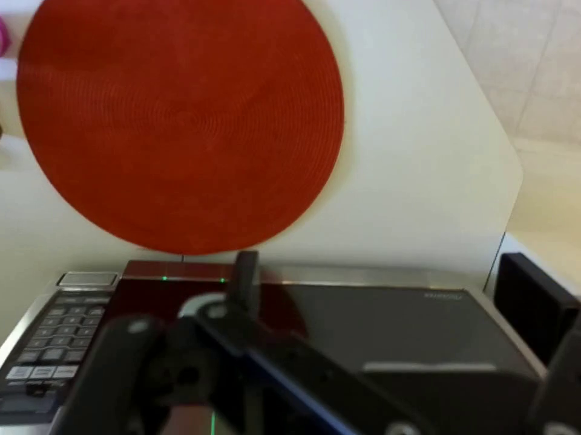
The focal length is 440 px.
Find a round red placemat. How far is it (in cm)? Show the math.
Position in the image: (181, 98)
Opposite edges: (24, 127), (342, 127)
Apparent size = 342 - 24 = 318 px
True size: about 37.5 cm
Depth = focal length * true size / apparent size = 440 * 37.5 / 318 = 51.9 cm
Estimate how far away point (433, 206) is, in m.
0.62
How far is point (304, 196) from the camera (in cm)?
58.8
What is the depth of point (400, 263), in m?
0.66
